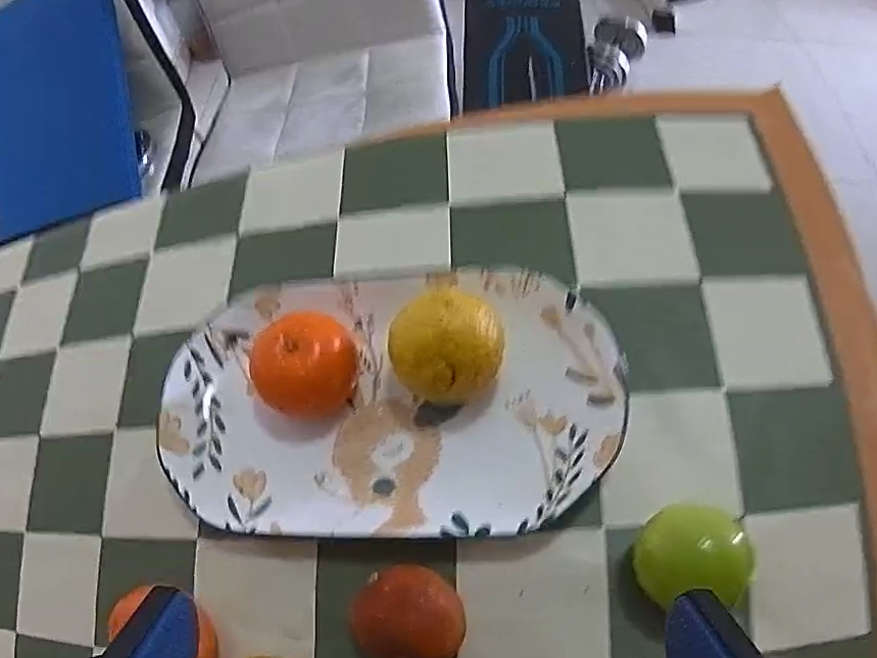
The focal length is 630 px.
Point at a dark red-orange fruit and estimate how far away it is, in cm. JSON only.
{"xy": [406, 618], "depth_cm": 27.4}
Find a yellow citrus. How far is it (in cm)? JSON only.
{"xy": [445, 345], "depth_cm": 30.5}
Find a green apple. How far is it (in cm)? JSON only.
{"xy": [692, 555], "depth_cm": 26.7}
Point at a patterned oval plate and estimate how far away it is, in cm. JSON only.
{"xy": [517, 473], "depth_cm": 33.0}
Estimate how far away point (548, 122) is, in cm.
42.2
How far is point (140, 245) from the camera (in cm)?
45.5
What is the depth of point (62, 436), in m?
0.406
